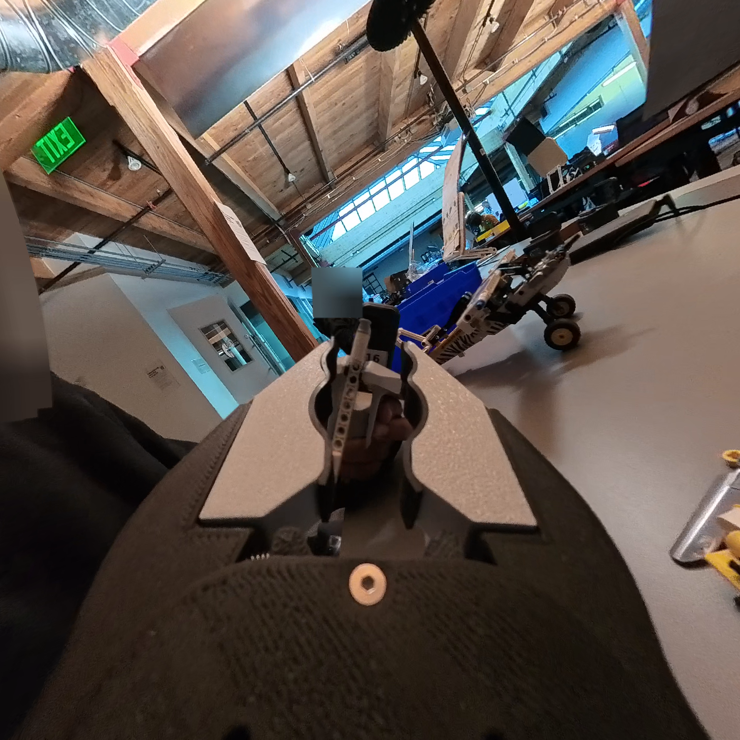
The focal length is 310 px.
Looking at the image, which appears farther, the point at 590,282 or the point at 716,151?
the point at 716,151

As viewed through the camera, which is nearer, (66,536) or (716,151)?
(66,536)

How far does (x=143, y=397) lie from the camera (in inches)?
156.54

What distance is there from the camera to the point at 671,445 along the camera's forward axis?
0.517ft

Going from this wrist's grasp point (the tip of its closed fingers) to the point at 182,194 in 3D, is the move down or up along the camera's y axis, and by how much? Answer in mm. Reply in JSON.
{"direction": "up", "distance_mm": 1052}

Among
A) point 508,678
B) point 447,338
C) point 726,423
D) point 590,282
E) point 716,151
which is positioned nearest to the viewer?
point 508,678

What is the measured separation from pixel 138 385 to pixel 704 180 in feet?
16.20

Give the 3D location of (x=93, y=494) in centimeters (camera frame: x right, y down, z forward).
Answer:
(-24.5, 11.0, 27.5)

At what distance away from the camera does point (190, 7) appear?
1.84 meters

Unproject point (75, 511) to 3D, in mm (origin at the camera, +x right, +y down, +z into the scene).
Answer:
(-240, 115, 253)

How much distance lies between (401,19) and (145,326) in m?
3.94

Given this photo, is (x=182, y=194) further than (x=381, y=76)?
No

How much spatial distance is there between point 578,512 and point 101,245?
4752mm

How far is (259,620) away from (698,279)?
409mm

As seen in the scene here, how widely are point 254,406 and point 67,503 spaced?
0.924 ft

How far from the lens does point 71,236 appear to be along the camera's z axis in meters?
3.57

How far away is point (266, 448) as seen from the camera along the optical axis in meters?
0.08

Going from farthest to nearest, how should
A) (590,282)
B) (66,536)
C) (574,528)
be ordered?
(590,282), (66,536), (574,528)

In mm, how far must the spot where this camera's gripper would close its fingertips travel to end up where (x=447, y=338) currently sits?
267

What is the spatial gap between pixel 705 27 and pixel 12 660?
29.50 inches

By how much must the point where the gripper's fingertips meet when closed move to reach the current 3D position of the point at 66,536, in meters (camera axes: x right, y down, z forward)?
(-0.232, 0.142, 0.085)

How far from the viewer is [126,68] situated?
5.991 ft

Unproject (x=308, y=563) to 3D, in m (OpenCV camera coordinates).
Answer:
(-0.010, 0.033, 0.053)

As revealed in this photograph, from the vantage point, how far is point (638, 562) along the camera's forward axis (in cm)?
12.3

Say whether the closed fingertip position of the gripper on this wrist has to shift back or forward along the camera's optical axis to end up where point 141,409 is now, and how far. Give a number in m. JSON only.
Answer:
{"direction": "forward", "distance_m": 3.844}

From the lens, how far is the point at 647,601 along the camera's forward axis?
0.367 feet

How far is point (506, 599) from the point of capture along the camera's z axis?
0.158 feet
